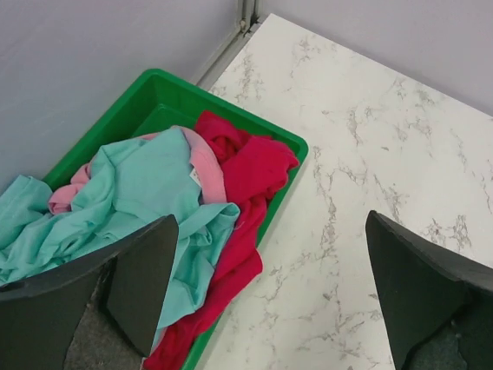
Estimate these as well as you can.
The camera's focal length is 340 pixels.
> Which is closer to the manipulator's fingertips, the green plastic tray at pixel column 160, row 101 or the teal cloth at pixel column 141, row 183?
That would be the teal cloth.
